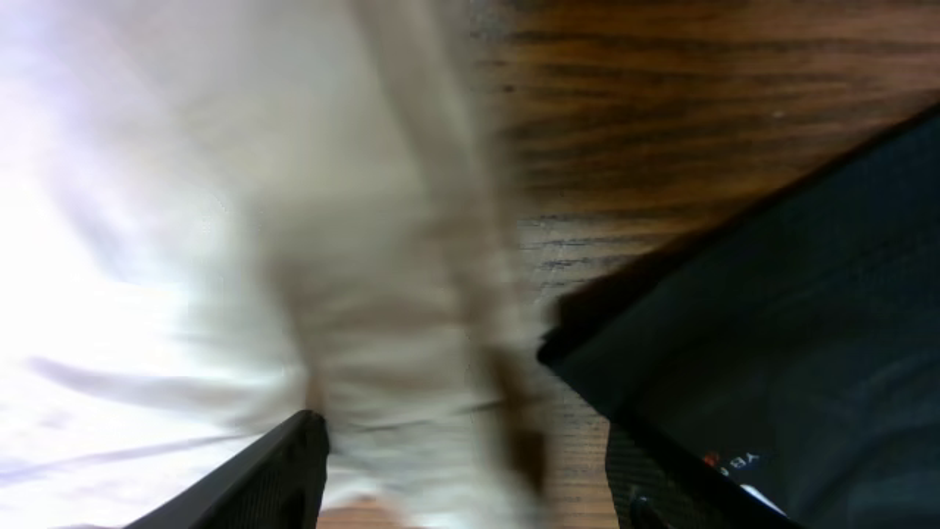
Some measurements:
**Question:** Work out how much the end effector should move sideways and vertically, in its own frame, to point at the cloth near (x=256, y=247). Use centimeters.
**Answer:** 3.9 cm to the left, 3.6 cm up

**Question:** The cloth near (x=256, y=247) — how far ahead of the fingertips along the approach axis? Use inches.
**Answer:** 0.4 in

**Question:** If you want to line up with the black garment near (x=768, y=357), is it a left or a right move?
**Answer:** right

